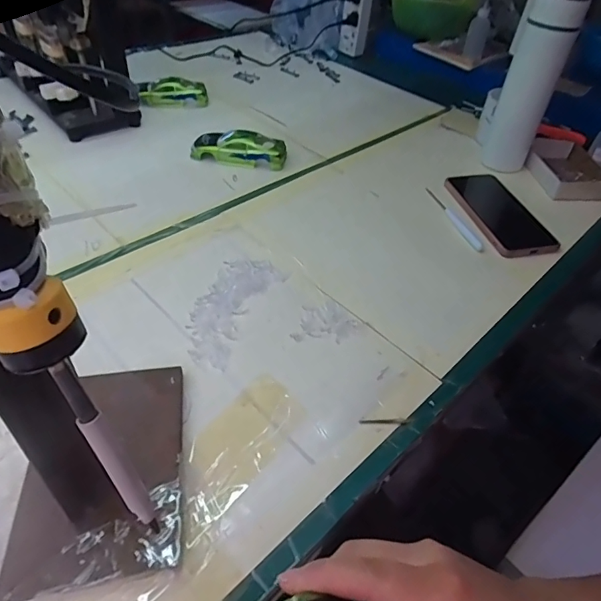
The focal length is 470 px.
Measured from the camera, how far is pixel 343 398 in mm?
389

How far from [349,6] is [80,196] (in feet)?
2.21

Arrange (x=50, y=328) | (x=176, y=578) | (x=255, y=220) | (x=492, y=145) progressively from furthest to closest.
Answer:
(x=492, y=145)
(x=255, y=220)
(x=176, y=578)
(x=50, y=328)

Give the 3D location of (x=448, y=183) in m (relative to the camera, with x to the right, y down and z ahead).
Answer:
(0.202, -0.160, 0.629)

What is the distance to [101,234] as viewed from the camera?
507 millimetres

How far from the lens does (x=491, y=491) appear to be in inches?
35.86

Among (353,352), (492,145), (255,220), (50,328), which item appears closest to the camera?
(50,328)

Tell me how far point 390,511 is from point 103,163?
740 mm

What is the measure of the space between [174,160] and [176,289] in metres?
0.24

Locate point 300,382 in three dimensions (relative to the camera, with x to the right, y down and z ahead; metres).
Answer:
(0.000, 0.068, 0.396)

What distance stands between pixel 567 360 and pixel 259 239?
82.4 cm

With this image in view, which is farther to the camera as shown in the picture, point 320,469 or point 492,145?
point 492,145

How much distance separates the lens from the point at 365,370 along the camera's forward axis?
16.10 inches

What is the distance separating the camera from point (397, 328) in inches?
17.53

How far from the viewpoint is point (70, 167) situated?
0.60 metres

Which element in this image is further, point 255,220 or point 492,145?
point 492,145

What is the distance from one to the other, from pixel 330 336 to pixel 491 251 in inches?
9.42

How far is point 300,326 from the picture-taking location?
0.44 meters

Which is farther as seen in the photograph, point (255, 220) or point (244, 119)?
point (244, 119)

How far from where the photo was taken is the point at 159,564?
289 mm

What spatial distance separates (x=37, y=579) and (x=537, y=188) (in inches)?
27.07

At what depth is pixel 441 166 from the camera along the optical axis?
25.82 inches

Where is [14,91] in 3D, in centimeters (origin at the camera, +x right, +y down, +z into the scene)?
(-45.0, -32.9, 73.4)
